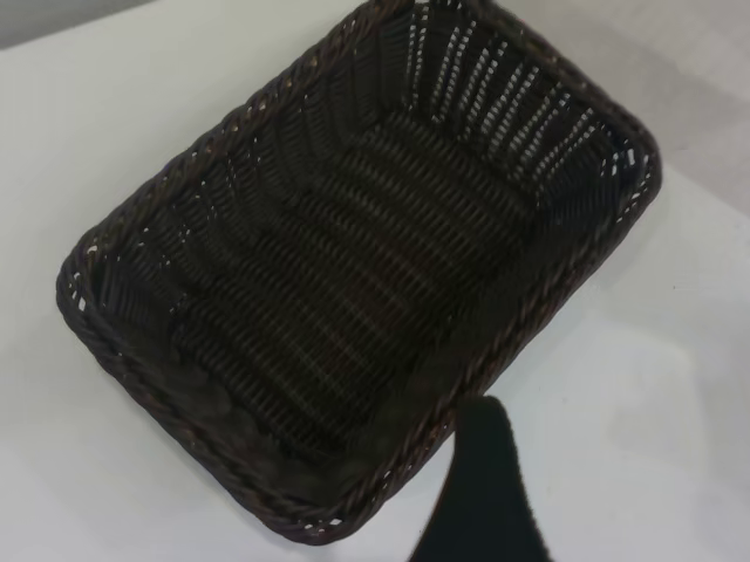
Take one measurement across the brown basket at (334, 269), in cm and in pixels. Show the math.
Physical size ≈ 30.5 cm
Edge pixels: (171, 434), (553, 48)
Size in pixels = √((553 − 171)² + (434 − 48)²) = 543 px
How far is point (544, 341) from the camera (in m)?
0.48
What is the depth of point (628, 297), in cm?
49.2
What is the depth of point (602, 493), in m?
0.45
